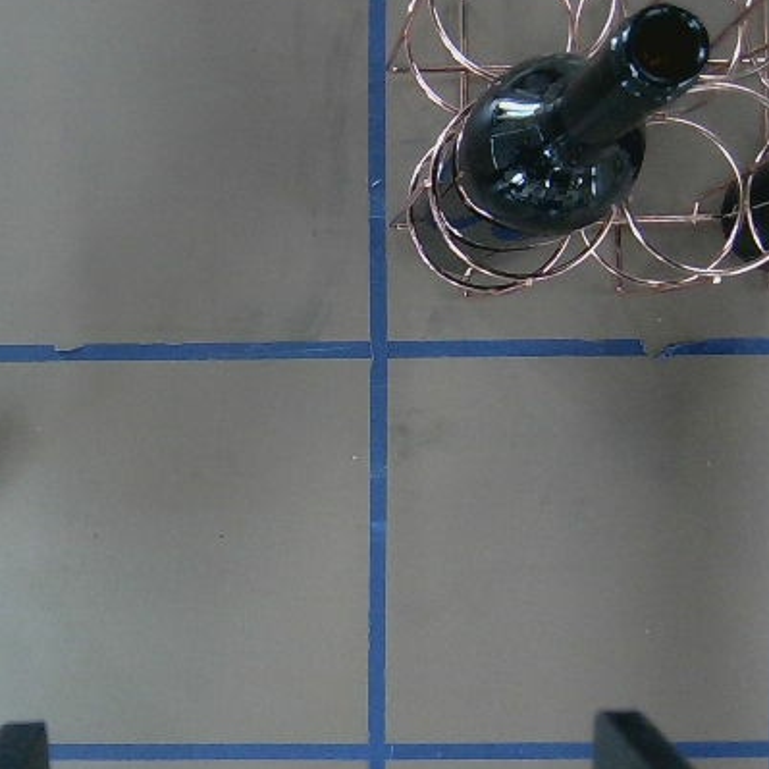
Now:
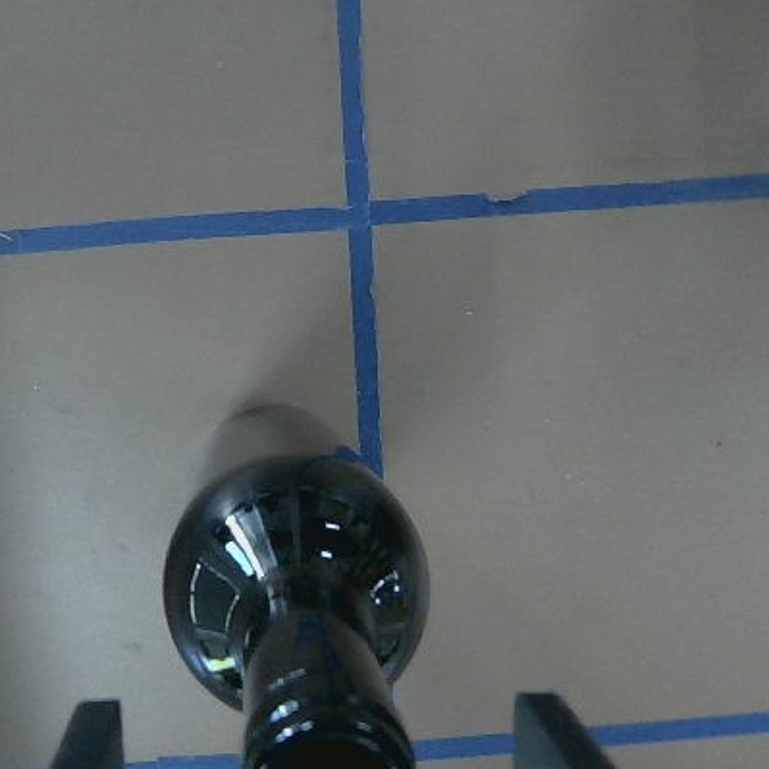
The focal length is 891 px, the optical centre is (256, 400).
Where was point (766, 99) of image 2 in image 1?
[256, 289]
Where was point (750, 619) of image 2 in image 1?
[246, 671]
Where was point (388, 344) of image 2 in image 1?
out of view
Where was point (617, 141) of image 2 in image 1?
[148, 313]
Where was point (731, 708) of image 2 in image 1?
[231, 739]
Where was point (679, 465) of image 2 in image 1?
[191, 550]
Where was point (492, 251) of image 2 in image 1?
[57, 385]
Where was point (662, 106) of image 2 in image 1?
[180, 291]
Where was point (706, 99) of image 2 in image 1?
[213, 287]
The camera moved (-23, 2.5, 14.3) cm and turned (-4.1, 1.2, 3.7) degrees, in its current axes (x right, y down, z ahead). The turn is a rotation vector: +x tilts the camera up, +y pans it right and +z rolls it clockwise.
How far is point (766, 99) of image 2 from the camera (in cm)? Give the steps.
In image 1: (256, 289)
Lens distortion: small
Corrected for the turn = (256, 289) rotated by (4.1, -1.2, -3.7) degrees = (228, 224)
Parallax in x = 228 - 766 = -538 px
Pixels from centre = 228 - 256 = -28 px
Depth = (focal length · move right - pixels from centre · move ahead) / parallax = (891 · (-23) - (-28) · 14.3) / (-538) = (-20493 - (-400.4)) / (-538) = -20092.6 / (-538) = 37.3 cm
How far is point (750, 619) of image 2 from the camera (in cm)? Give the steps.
In image 1: (246, 671)
Lens distortion: small
Corrected for the turn = (246, 671) rotated by (4.1, -1.2, -3.7) degrees = (243, 603)
Parallax in x = 243 - 750 = -507 px
Pixels from centre = 243 - 256 = -13 px
Depth = (focal length · move right - pixels from centre · move ahead) / parallax = (891 · (-23) - (-13) · 14.3) / (-507) = (-20493 - (-185.9)) / (-507) = -20307.1 / (-507) = 40.1 cm
